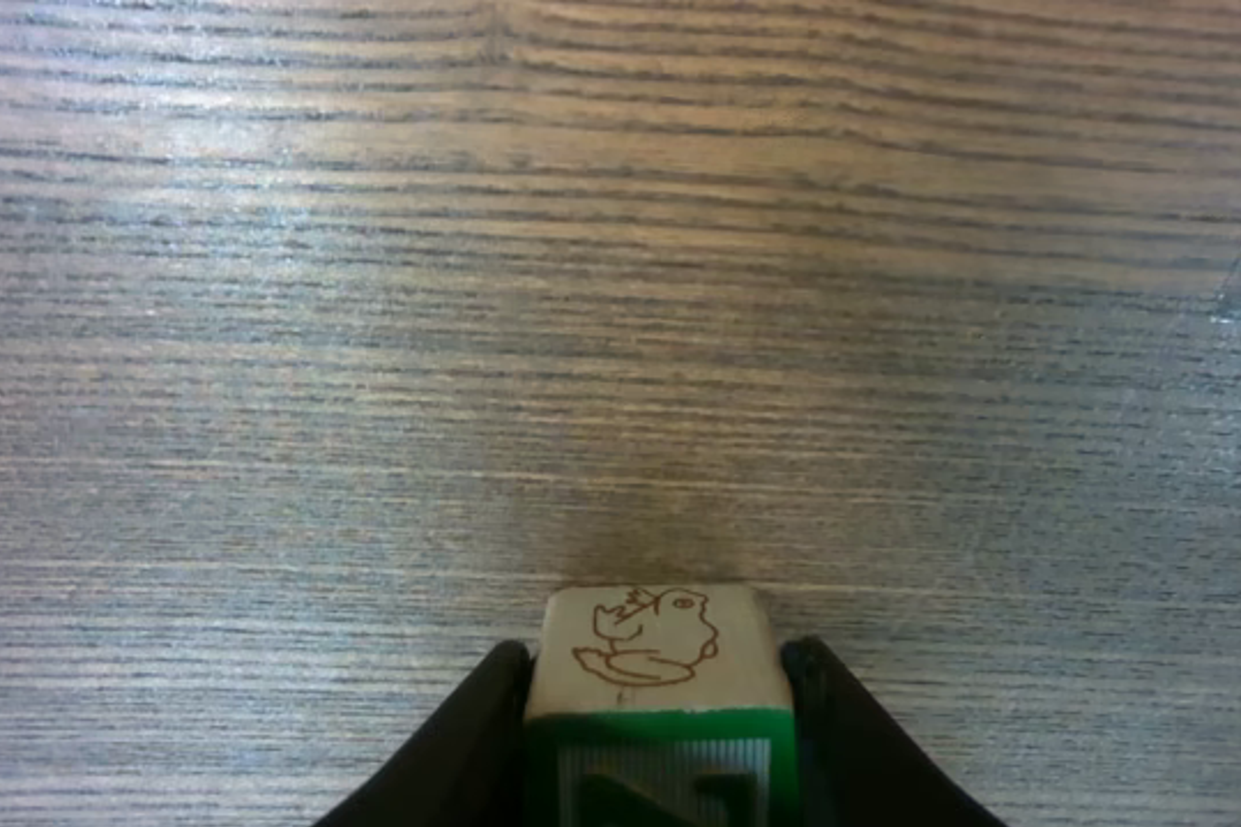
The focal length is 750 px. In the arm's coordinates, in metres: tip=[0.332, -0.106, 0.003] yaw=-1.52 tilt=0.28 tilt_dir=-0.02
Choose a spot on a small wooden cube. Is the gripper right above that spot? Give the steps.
Small wooden cube: pixel (657, 664)
Spot straight below the gripper: (655, 681)
Offset right in the picture ≈ -0.001 m
Offset up in the picture ≈ 0.007 m
Picture right, in the arm's axes = (cos(yaw), sin(yaw)) = (cos(-1.52), sin(-1.52)) = (0.051, -0.999)
Picture up, in the arm's axes = (-sin(yaw), cos(yaw)) = (0.999, 0.051)
Move = offset right * picture right + offset up * picture up = -0.001 * (0.051, -0.999) + 0.007 * (0.999, 0.051) = (0.007, 0.001) m
New position = tip + move = (0.332, -0.106) + (0.007, 0.001) = (0.339, -0.105) m
Length of the move = sqrt(0.007^2 + 0.001^2) = 0.007 m
Lined up (within 0.02 m)? 0.007 < 0.02, so yes
